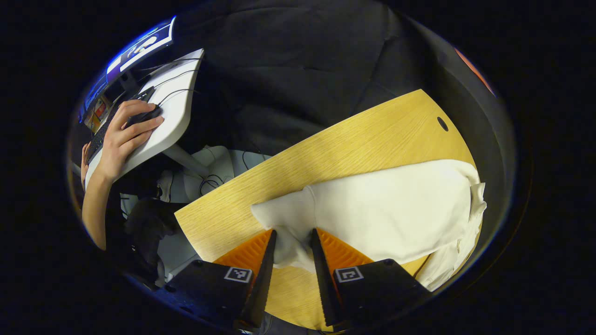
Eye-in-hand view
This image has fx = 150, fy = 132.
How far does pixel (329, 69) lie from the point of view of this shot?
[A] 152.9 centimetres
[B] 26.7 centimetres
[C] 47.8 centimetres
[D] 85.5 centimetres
C

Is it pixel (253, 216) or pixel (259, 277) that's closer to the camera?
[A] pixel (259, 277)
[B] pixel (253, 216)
A

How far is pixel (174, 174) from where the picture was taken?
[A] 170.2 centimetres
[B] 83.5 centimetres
B

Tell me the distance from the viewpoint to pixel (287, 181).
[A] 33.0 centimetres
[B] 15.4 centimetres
B

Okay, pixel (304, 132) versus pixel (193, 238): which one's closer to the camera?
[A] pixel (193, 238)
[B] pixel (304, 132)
A

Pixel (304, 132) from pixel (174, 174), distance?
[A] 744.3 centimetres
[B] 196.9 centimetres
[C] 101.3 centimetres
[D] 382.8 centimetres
C

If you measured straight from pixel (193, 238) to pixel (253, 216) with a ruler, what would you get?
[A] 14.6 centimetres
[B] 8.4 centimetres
B

